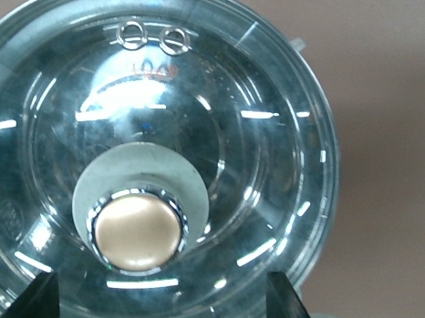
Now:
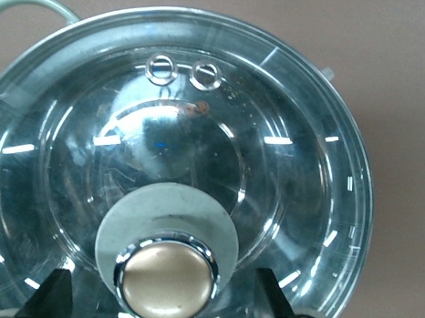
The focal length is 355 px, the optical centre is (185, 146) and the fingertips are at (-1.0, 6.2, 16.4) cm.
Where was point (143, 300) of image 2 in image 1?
[115, 248]
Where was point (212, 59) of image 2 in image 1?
[185, 29]
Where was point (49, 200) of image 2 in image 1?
[33, 174]
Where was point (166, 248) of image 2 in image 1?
[138, 199]
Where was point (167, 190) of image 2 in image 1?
[139, 149]
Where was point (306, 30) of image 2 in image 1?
[283, 6]
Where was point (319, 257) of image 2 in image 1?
[291, 224]
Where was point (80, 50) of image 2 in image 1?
[55, 19]
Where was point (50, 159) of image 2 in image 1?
[33, 134]
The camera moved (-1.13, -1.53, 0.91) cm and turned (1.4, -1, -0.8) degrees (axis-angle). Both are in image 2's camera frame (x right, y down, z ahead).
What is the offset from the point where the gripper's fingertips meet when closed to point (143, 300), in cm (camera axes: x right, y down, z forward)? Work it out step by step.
In image 1: (115, 248)
Lens distortion: small
With the camera's turn undone = (115, 248) rotated by (-1.4, 1, 0.8) degrees = (119, 256)
Disparity in y = 256 − 300 = -44 px
Pixels from centre = 256 − 146 = 110 px
Depth = (focal length × move down − pixels from centre × move ahead) / disparity = (355 × (-1.53) − 110 × 0.91) / (-44) = (-543.15 − 100.1) / (-44) = -643.25 / (-44) = 14.6 cm
Right of the camera = (x − centre x) × depth / focal length = (143 − 185) × 14.6 / 355 = -1.7 cm
Down from the camera = (y − centre y) × depth / focal length = (300 − 146) × 14.6 / 355 = 6.3 cm
Offset = (right, down, depth) − fingertips = (-1.7, 6.3, 14.6) − (-1.0, 6.2, 16.4) = (-0.7, 0.1, -1.8) cm
Between the fingers? yes
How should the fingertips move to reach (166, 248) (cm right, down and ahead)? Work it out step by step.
In image 1: (138, 199)
Lens distortion: small
With the camera's turn undone = (138, 199) rotated by (-1.4, 1, 0.8) degrees = (143, 207)
Disparity in y = 207 − 248 = -41 px
Pixels from centre = 207 − 146 = 61 px
Depth = (focal length × move down − pixels from centre × move ahead) / disparity = (355 × (-1.53) − 61 × 0.91) / (-41) = (-543.15 − 55.51) / (-41) = -598.66 / (-41) = 14.6 cm
Right of the camera = (x − centre x) × depth / focal length = (166 − 185) × 14.6 / 355 = -0.8 cm
Down from the camera = (y − centre y) × depth / focal length = (248 − 146) × 14.6 / 355 = 4.2 cm
Offset = (right, down, depth) − fingertips = (-0.8, 4.2, 14.6) − (-1.0, 6.2, 16.4) = (0.2, -2.0, -1.8) cm
Between the fingers? no
